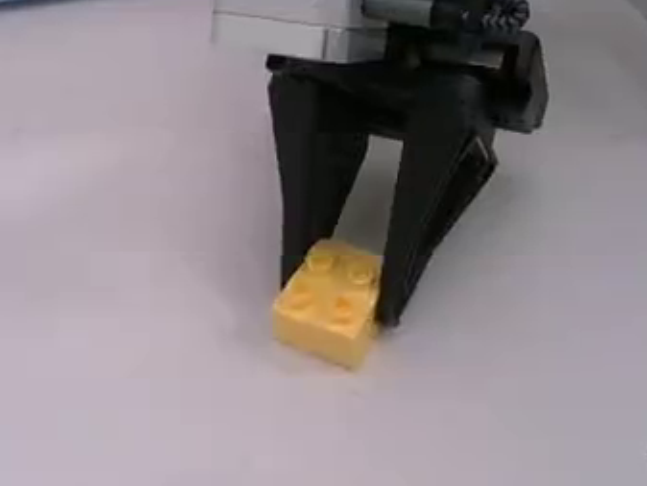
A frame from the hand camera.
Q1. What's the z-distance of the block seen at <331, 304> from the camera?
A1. 26.2 centimeters or so.

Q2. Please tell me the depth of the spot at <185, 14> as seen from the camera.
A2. Estimated at 43.7 centimeters.

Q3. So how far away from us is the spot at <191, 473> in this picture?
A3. 24.3 centimeters from the camera.

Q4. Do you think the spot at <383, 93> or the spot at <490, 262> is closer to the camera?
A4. Looks like the spot at <383, 93>.

